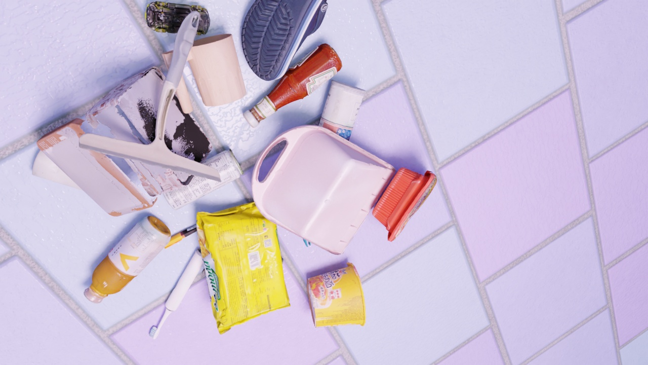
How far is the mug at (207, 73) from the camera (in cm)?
78.7
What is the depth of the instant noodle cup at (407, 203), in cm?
99.3
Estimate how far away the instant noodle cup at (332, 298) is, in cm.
103.5
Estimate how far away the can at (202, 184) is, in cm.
87.0
